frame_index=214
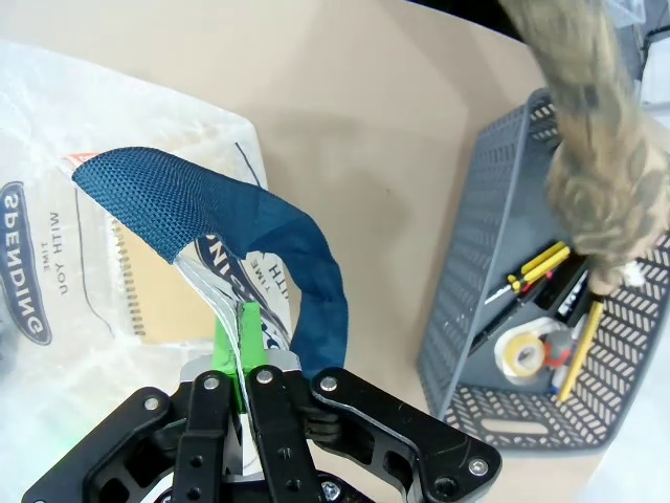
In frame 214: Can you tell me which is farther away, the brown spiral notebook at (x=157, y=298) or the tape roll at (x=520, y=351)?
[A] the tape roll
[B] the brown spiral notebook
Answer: A
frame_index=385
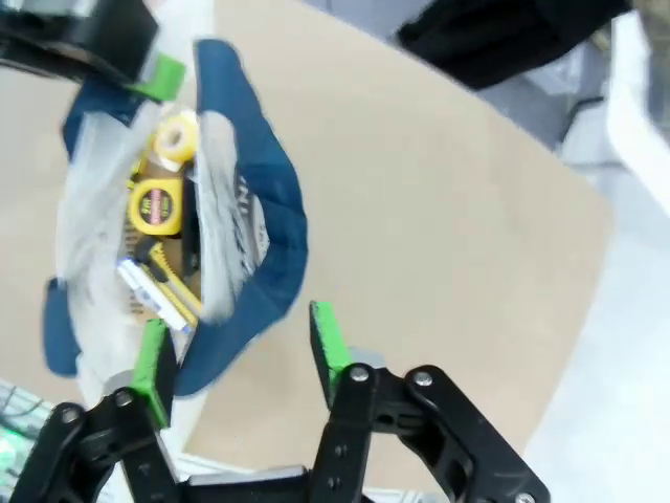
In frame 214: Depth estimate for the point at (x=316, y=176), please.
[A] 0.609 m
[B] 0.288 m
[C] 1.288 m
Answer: B
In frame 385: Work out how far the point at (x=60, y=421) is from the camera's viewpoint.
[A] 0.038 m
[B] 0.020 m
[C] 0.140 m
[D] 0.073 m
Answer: D
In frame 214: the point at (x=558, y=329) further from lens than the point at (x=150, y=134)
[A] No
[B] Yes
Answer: B
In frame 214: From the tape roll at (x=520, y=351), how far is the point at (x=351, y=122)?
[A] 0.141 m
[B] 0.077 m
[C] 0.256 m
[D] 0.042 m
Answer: C
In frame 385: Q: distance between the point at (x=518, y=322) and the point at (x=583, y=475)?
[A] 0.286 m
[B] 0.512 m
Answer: A
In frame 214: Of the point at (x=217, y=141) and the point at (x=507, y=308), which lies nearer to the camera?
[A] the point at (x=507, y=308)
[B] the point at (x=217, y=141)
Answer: B
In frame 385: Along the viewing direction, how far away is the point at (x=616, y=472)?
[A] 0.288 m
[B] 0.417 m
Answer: B
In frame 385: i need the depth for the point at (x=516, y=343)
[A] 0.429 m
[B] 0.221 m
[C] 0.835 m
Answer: A
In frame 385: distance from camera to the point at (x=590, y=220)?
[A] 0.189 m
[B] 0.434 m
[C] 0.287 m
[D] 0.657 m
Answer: B
